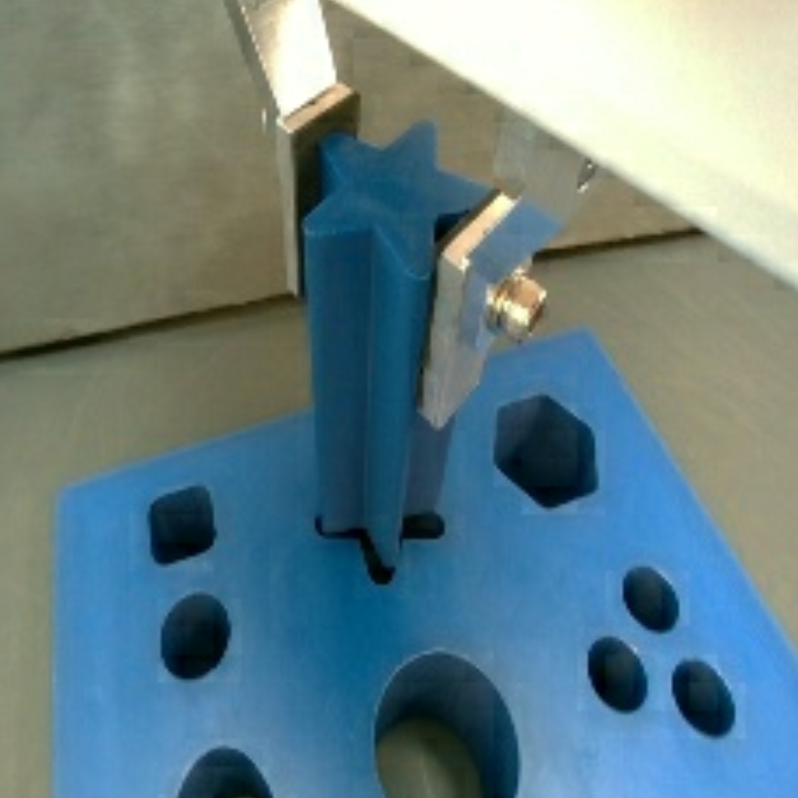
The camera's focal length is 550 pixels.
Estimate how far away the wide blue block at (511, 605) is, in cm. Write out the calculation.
True size ≈ 23.9 cm
Opposite edges: (57, 605), (761, 605)
Size in pixels = 761 - 57 = 704 px
Depth = focal length * true size / size in pixels = 550 * 23.9 / 704 = 18.7 cm
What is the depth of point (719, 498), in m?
0.266
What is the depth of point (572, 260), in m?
0.352
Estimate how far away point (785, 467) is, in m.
0.276
